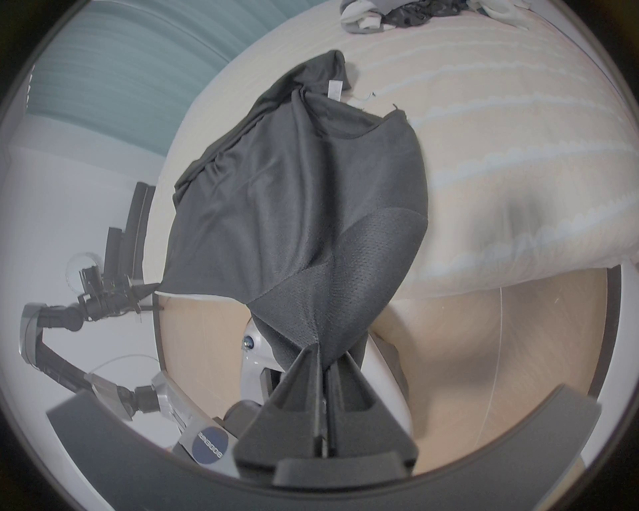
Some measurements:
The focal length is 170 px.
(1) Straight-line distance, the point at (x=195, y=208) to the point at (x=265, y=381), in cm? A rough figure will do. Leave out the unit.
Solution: 50
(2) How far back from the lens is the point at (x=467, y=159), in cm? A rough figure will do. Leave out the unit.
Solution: 11
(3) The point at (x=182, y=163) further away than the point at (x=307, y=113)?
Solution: yes
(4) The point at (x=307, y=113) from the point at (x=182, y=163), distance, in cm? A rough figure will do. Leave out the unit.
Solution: 63
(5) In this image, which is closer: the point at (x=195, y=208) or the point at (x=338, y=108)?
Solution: point at (x=338, y=108)
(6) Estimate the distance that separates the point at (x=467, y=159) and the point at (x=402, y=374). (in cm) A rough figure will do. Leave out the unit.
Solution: 53
